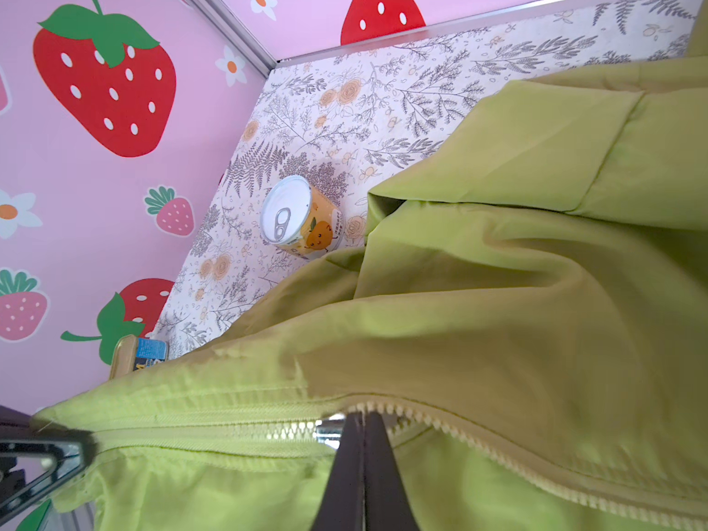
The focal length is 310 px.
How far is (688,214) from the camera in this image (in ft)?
0.43

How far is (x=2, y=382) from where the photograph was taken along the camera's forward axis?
0.47m

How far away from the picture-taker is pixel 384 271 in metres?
0.21

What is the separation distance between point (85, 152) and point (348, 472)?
0.60m

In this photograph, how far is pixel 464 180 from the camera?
18.6 centimetres

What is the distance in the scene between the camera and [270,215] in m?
0.34

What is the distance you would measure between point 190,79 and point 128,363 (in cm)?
44.6

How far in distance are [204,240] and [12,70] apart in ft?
0.96

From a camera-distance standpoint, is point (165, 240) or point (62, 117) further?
point (165, 240)

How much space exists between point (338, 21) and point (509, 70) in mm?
297

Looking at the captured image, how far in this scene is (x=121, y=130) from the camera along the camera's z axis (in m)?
0.49

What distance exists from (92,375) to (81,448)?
1.588 feet

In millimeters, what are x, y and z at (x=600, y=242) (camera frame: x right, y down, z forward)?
(125, -11, 151)

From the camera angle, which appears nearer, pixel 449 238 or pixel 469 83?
pixel 449 238

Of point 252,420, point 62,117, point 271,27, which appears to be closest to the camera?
point 252,420

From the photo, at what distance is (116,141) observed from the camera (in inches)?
19.41

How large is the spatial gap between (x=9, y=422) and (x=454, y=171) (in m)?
0.28

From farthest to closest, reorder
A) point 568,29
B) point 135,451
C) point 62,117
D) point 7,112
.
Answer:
point 62,117, point 7,112, point 568,29, point 135,451

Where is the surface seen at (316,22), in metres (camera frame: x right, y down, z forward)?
(-0.058, -0.362, 0.484)

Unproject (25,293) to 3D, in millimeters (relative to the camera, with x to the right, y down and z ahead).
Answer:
(-468, 37, 459)

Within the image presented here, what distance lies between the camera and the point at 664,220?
13.9 centimetres

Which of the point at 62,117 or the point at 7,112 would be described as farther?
the point at 62,117

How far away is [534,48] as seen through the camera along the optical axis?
0.945 ft
